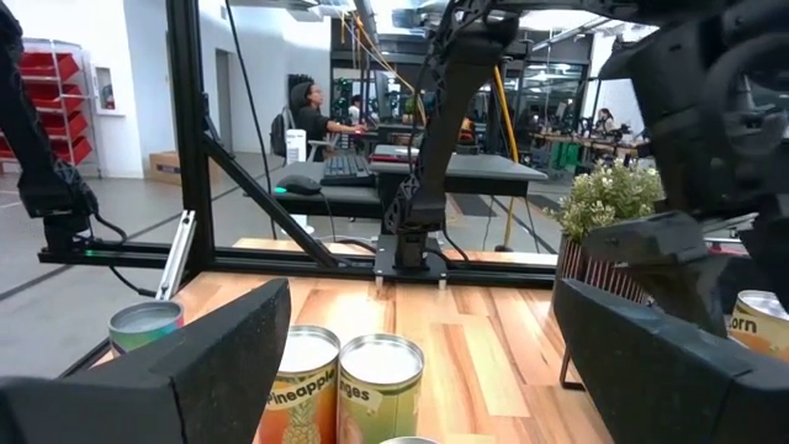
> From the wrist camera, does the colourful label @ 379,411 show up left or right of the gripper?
left
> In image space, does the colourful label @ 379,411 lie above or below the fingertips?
below
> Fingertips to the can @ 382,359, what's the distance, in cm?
22.5 centimeters
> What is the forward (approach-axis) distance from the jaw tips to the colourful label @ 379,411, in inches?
5.1 inches
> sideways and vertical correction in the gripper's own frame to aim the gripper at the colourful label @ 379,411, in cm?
left 2.0 centimeters / down 17.6 centimeters
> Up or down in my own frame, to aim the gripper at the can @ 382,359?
down
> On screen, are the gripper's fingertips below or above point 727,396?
above
